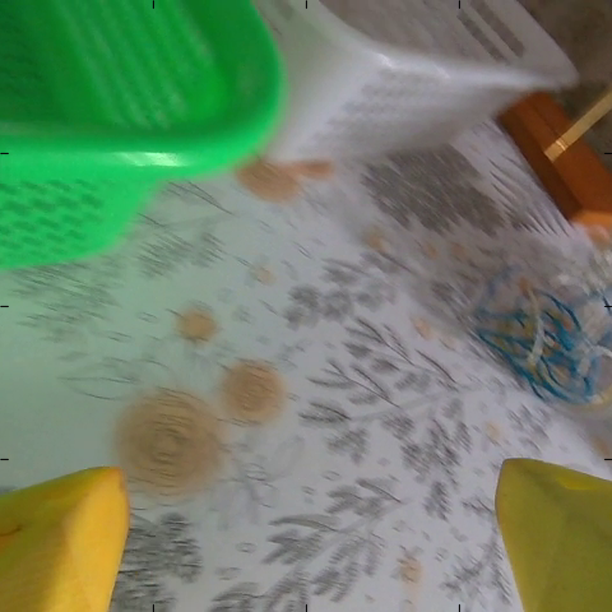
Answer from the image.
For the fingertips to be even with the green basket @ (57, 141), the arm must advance 0.045 m.
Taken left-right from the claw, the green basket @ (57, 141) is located 0.057 m left.
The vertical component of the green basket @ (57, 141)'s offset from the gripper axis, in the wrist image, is 0.057 m up.
